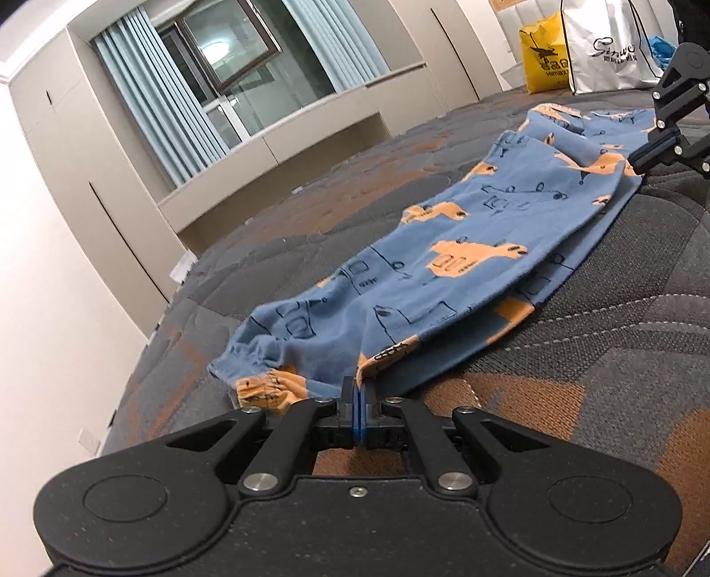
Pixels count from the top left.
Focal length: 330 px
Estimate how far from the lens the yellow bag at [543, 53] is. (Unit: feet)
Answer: 2.4 ft
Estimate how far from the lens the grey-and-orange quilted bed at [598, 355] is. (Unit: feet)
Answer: 0.4 ft
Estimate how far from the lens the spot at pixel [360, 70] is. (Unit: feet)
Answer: 6.4 ft
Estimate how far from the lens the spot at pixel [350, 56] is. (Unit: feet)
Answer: 6.2 ft
